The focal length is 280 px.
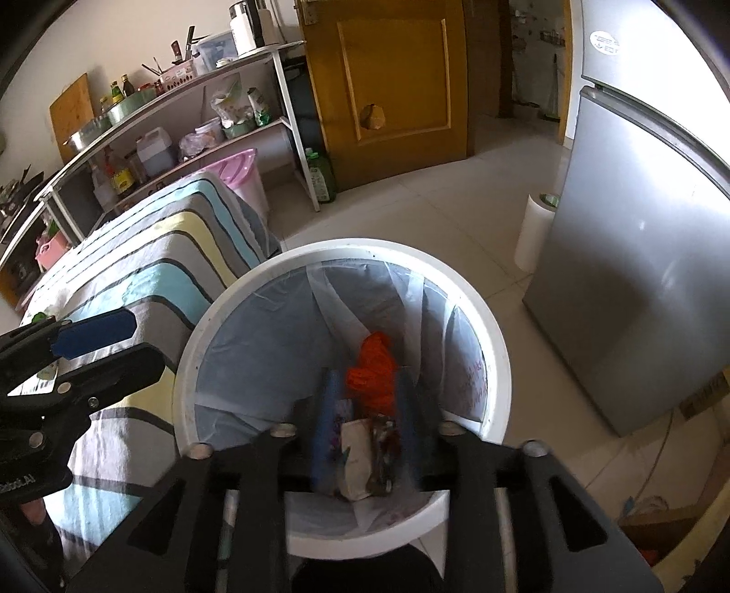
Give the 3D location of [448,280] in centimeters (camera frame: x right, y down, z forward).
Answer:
(6.3, -2.0, 20.2)

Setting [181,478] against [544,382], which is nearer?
[181,478]

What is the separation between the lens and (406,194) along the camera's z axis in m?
1.14

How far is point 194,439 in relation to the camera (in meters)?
0.16

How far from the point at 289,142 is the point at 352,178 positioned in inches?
14.95

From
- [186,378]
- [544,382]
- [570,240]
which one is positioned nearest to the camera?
[186,378]

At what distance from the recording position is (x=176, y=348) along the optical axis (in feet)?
0.62

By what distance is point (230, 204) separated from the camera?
40.7 cm

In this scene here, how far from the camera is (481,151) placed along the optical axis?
4.626 ft

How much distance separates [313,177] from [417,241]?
50.1 cm

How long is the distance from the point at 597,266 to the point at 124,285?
70.9 cm

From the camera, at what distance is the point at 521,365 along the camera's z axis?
0.61 metres

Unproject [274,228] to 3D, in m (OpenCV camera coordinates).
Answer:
(-0.371, -0.327, 1.106)

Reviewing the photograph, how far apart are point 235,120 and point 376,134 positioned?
62.2 cm

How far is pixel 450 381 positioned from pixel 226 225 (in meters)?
0.37

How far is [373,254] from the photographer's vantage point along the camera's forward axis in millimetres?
238

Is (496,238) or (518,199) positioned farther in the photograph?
(518,199)

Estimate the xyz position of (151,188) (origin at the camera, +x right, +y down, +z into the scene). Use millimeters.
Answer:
(-997, -558, 958)

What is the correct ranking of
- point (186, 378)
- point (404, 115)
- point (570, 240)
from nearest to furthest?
1. point (186, 378)
2. point (570, 240)
3. point (404, 115)

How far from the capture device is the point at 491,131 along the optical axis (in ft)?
5.50

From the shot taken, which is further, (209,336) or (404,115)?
(404,115)

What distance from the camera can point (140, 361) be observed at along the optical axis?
0.294ft

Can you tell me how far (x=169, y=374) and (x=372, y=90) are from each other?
1215mm
